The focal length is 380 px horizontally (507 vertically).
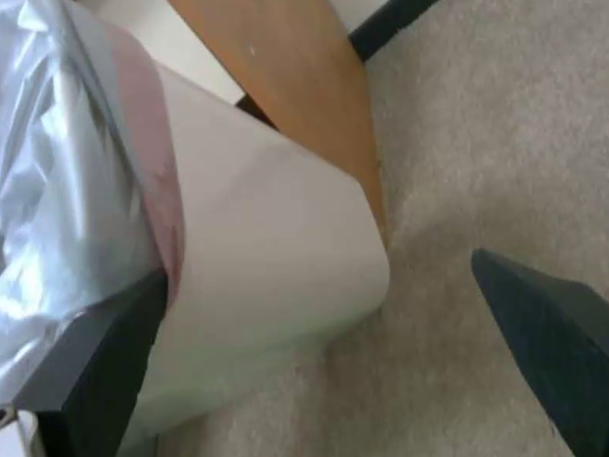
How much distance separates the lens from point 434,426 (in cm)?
43.5

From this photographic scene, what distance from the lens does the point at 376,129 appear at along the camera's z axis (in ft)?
2.220

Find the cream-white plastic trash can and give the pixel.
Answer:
(266, 277)

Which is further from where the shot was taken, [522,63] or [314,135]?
[522,63]

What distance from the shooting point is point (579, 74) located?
1.582 ft

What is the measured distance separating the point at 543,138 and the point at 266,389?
1.550ft

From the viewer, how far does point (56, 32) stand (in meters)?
0.118

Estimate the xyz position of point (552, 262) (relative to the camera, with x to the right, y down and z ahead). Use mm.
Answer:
(277, 29, 428)

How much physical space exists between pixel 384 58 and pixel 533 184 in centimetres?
34.7

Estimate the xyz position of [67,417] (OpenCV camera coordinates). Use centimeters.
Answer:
(-4.7, 2.8, 7.3)

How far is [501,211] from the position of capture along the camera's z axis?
0.484 metres

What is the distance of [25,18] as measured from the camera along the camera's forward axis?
0.119m

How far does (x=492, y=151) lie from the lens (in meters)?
0.522

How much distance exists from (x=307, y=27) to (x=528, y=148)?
0.322m

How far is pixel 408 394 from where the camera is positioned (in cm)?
46.7

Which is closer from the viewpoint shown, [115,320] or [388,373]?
[115,320]

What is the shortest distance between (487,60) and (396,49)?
17.9 cm
